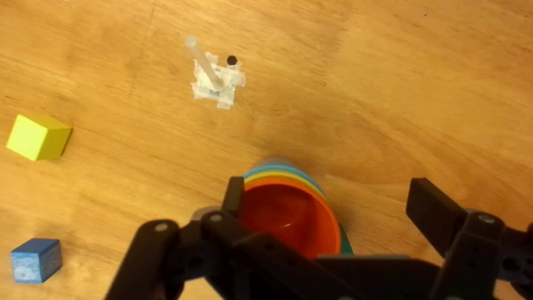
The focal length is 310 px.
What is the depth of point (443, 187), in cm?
30.3
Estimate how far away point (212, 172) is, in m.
0.306
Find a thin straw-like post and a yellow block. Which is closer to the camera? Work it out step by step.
Thin straw-like post: at (198, 54), depth: about 20.4 cm
Yellow block: at (39, 133), depth: about 27.1 cm
Depths: 20.4 < 27.1
Closer to the camera: thin straw-like post
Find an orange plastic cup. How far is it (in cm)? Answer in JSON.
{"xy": [285, 211], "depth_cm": 26.8}
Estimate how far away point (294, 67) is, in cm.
28.1
